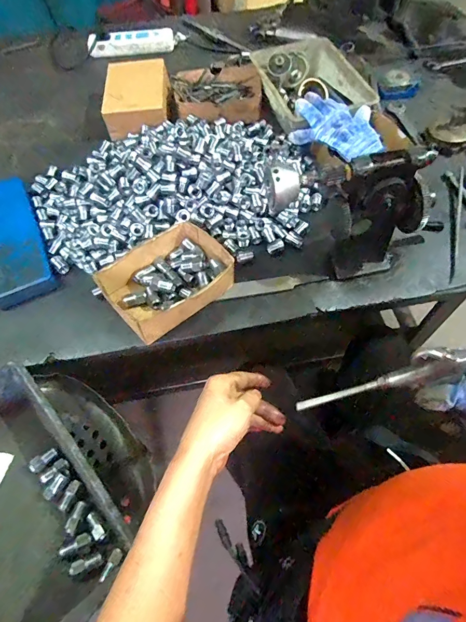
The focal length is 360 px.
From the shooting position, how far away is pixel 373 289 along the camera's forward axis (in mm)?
531

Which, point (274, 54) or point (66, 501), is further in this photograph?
point (274, 54)

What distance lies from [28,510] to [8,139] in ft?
2.367

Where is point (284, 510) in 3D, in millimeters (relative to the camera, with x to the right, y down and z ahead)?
(73, 285, 511)

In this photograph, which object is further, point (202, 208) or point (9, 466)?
point (202, 208)

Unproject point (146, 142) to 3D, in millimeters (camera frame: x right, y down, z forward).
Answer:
(-152, -295, 626)

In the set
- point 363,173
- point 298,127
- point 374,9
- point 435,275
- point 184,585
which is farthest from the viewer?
point 374,9

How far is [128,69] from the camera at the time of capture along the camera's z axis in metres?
0.740

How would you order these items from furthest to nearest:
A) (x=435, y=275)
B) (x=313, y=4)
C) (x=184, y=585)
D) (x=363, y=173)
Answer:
(x=313, y=4) → (x=435, y=275) → (x=363, y=173) → (x=184, y=585)

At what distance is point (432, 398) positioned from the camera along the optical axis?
1.109 feet

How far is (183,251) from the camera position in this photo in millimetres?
539

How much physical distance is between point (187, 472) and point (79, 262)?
1.221ft

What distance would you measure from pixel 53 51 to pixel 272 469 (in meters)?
1.116

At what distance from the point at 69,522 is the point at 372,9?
124.4 cm

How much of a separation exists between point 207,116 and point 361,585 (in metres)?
0.743

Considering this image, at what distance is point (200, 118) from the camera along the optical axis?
0.707 metres

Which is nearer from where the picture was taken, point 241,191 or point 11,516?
point 11,516

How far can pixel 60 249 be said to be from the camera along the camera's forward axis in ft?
1.832

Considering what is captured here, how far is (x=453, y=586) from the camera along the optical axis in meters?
0.179

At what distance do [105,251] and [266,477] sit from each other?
42.5 centimetres

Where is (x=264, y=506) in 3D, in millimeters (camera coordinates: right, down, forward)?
(45, 281, 515)

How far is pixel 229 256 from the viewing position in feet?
1.619

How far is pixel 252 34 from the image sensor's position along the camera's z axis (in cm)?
91.3
